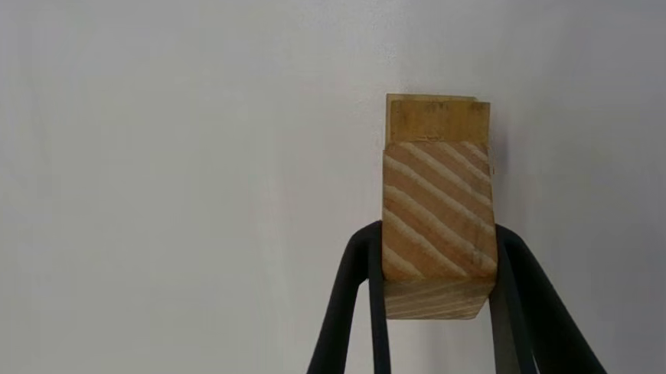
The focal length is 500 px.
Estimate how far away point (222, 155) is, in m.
0.203
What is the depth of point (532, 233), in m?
0.194
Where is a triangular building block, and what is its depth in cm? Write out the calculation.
Location: (438, 223)
Opposite edges: (382, 206), (493, 206)
Span in pixels = 493 - 382 = 111 px
Real span ≈ 2.6 cm
Distance from the camera = focal length × real span / span in pixels = 500 × 2.6 / 111 = 11.7 cm
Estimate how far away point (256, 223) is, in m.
0.210
